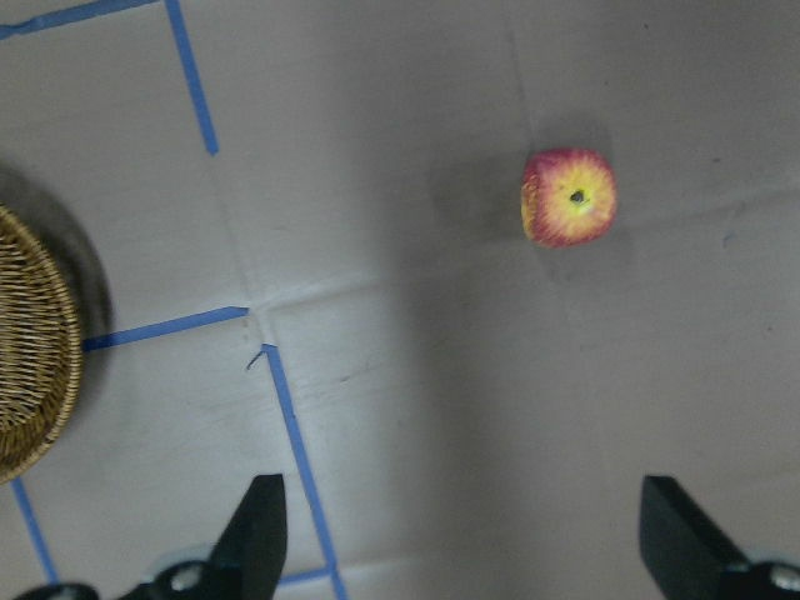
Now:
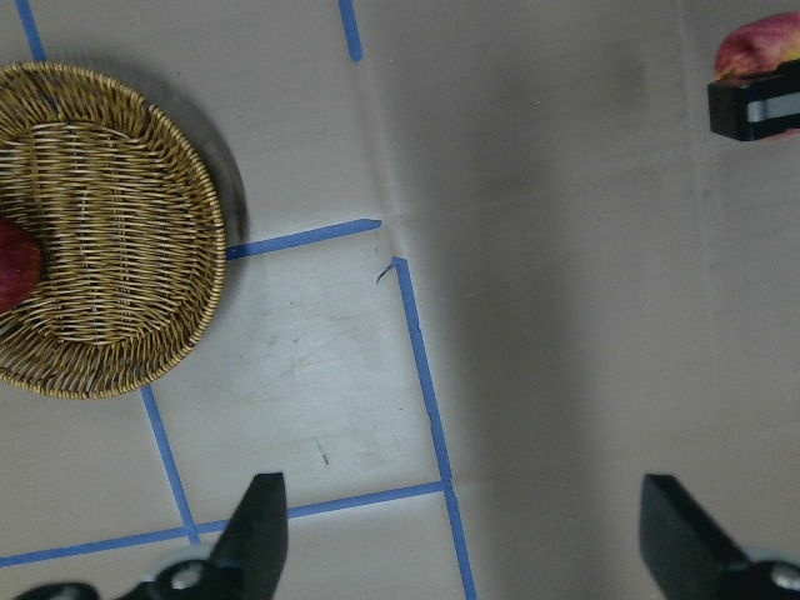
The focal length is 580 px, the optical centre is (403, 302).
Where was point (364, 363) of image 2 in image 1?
[239, 450]
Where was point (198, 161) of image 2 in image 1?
[47, 257]
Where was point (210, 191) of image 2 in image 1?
[61, 287]
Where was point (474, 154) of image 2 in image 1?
[338, 240]
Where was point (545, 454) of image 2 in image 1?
[430, 537]
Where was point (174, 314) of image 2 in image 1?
[39, 406]
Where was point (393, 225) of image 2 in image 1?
[260, 312]
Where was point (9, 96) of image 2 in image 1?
out of view
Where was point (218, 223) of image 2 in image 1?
[70, 318]
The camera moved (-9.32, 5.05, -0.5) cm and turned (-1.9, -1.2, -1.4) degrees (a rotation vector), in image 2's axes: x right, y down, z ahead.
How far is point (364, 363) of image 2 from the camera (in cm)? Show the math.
Same point in image 1: (239, 450)
Lens distortion: small
With the camera's turn undone = (239, 450) rotated by (1.9, 1.2, 1.4) degrees = (250, 425)
Shift in x = 250 − 364 = -114 px
Pixels from centre = 250 − 403 = -153 px
Depth = (focal length × move right − pixels from centre × move ahead) / shift = (580 × (-9.32) − (-153) × (-0.5)) / (-114) = (-5405.6 − 76.5) / (-114) = -5482.1 / (-114) = 48.1 cm
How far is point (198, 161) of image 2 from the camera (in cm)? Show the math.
Same point in image 1: (47, 257)
Lens distortion: small
With the camera's turn undone = (47, 257) rotated by (1.9, 1.2, 1.4) degrees = (64, 230)
Shift in x = 64 − 198 = -134 px
Pixels from centre = 64 − 403 = -339 px
Depth = (focal length × move right − pixels from centre × move ahead) / shift = (580 × (-9.32) − (-339) × (-0.5)) / (-134) = (-5405.6 − 169.5) / (-134) = -5575.1 / (-134) = 41.6 cm
